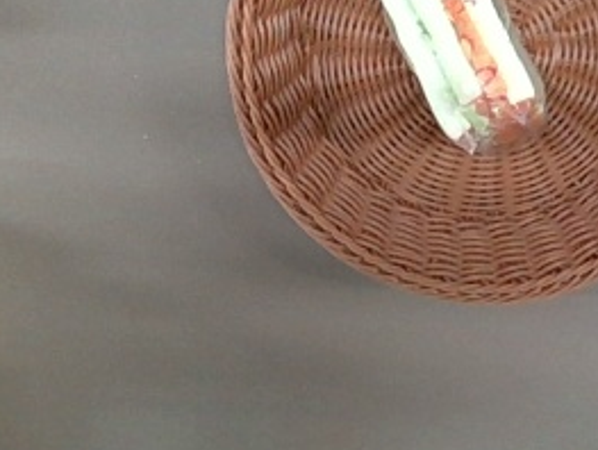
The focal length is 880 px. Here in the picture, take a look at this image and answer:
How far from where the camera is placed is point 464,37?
1.400 ft

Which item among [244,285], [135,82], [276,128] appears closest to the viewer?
[276,128]

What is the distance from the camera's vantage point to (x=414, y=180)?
550mm

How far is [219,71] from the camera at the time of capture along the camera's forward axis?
0.56m

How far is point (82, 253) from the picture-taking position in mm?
614

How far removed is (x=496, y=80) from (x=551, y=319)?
0.754ft

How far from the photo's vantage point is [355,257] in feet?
1.73

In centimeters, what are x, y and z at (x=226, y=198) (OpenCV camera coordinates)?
(-4.6, -1.7, 58.6)

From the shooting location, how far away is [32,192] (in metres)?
0.60

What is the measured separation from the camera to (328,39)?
529mm

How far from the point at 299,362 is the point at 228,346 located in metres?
0.05

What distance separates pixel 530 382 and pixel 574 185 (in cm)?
15.0

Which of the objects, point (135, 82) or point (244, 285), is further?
point (244, 285)

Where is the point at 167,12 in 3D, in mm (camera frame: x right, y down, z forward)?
(-79, -129, 551)

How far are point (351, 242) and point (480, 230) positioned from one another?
0.09 metres

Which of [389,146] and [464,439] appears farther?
[464,439]

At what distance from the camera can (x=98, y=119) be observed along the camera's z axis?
0.58 metres

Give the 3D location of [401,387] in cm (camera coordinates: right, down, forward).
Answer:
(7.3, 11.5, 61.5)

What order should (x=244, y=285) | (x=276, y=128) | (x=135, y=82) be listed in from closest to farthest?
(x=276, y=128)
(x=135, y=82)
(x=244, y=285)

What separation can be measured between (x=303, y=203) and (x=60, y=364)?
24.1 centimetres

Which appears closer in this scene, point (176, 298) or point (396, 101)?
point (396, 101)

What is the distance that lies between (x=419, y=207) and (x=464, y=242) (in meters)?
0.04

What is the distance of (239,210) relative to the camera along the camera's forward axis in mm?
587
